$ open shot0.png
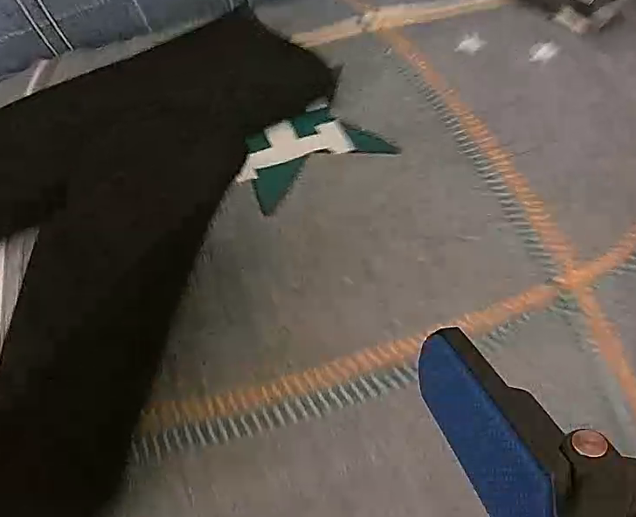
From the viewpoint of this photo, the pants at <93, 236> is 21.4 centimeters away.
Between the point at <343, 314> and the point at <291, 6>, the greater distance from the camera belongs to the point at <291, 6>.
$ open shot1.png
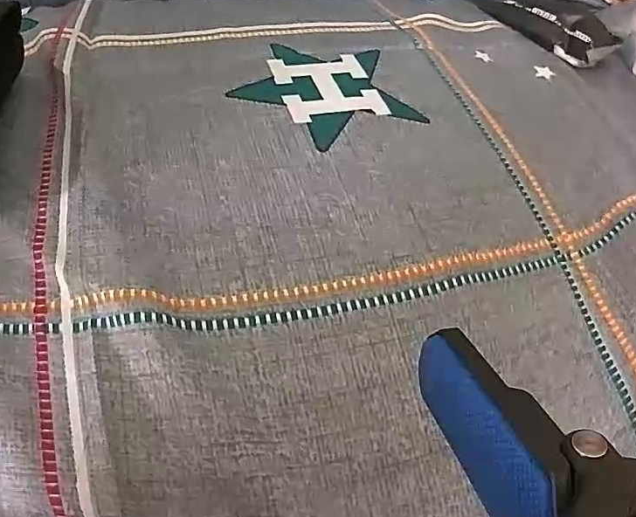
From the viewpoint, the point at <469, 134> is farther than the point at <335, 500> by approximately 11.1 centimeters.
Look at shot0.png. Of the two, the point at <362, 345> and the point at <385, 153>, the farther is the point at <385, 153>.
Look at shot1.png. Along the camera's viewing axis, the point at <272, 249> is 22.3 centimeters out.
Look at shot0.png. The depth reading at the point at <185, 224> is 22.1 centimeters.
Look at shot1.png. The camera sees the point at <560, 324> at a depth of 22.4 centimeters.
